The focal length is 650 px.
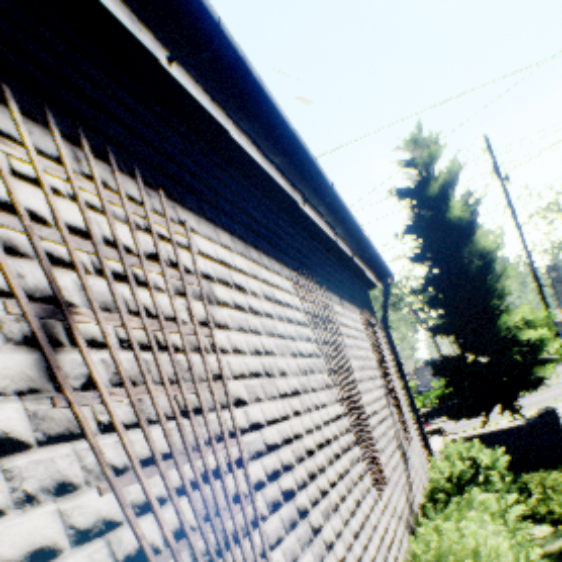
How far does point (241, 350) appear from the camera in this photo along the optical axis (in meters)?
3.00

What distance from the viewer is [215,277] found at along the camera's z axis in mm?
3061

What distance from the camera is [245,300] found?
3.41 metres

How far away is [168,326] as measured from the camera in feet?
7.41

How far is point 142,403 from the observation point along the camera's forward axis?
1.88 metres

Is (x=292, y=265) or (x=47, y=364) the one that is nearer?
(x=47, y=364)

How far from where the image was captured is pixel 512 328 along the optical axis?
2516 centimetres

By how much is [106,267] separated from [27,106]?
1.66 feet

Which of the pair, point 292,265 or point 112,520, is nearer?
point 112,520

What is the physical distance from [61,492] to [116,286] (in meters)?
0.82

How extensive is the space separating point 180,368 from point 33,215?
750mm

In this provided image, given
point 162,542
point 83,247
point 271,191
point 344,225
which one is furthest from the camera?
point 344,225

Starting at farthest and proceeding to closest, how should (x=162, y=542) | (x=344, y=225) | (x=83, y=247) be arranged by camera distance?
1. (x=344, y=225)
2. (x=83, y=247)
3. (x=162, y=542)

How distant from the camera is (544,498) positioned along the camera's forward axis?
872 centimetres

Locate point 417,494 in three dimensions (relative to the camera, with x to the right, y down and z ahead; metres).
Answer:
(1.59, 2.48, 7.21)

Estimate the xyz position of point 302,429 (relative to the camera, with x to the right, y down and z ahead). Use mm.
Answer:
(117, 827, 3480)

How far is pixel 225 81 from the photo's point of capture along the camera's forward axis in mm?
3309

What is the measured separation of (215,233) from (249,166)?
114 centimetres

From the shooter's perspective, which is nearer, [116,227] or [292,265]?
[116,227]

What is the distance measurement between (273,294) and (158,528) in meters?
2.51

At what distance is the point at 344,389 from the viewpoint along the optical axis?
522cm

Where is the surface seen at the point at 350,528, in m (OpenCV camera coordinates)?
(0.42, 1.48, 3.65)

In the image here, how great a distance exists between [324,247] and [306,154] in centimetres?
251
